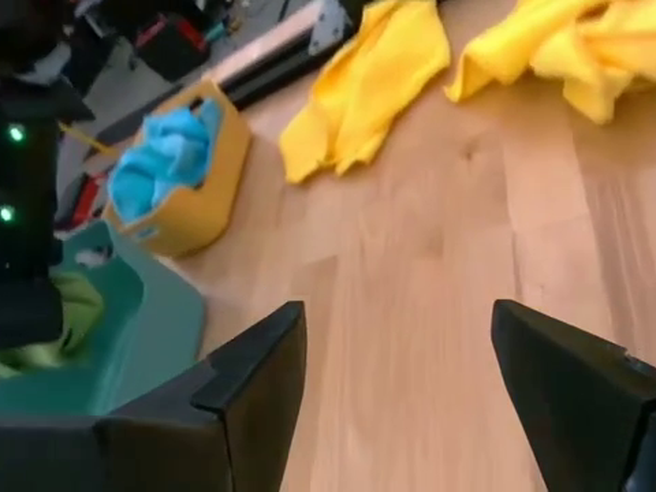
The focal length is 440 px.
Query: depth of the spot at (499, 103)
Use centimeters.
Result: 33.8cm
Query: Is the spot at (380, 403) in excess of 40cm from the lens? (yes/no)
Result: No
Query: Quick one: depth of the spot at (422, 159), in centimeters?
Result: 36.1cm
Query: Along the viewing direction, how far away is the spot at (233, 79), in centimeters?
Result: 64.9cm
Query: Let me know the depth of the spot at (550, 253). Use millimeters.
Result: 256mm
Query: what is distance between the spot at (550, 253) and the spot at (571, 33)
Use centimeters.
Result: 12.7cm
